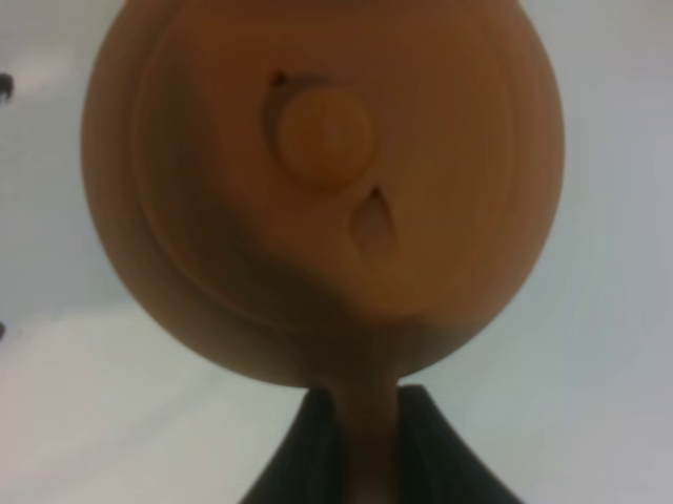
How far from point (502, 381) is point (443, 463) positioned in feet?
0.762

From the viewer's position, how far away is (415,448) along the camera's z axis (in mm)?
92

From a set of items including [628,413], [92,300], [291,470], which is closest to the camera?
[291,470]

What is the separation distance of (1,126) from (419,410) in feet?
0.459

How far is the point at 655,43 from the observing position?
0.803 ft

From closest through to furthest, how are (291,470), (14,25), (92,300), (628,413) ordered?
(291,470)
(14,25)
(92,300)
(628,413)

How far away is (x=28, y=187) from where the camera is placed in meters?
0.190

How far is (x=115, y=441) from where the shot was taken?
0.275 m

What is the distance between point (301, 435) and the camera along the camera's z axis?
97 millimetres

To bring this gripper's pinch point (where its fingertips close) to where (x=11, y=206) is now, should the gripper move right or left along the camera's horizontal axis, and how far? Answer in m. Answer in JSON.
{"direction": "left", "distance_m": 0.098}

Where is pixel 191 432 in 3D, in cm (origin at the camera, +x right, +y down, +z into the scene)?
(-7.0, 8.5, 30.5)

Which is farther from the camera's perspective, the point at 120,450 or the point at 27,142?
the point at 120,450

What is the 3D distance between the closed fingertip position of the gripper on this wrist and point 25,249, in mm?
130

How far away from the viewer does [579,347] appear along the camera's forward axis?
29.1 centimetres

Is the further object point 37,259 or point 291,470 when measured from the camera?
point 37,259

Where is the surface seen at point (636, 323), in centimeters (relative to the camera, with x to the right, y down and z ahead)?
(12.9, 3.1, 28.0)

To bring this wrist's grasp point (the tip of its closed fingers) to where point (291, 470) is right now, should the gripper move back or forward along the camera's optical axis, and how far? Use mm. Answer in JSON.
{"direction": "back", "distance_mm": 32}

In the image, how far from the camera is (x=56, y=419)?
0.243m

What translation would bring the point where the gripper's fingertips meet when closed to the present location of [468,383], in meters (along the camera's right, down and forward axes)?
(0.060, 0.034, 0.192)

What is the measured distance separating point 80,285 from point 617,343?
0.734 ft

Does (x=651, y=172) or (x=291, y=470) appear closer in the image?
(x=291, y=470)

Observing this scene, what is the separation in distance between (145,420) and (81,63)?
0.162 metres

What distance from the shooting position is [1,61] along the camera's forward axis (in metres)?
0.167

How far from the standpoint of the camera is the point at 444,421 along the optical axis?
0.097 m

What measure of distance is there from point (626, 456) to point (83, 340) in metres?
0.247

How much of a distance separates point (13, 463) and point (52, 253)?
87mm

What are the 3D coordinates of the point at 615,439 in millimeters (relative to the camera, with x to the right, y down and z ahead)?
(130, 88, 303)
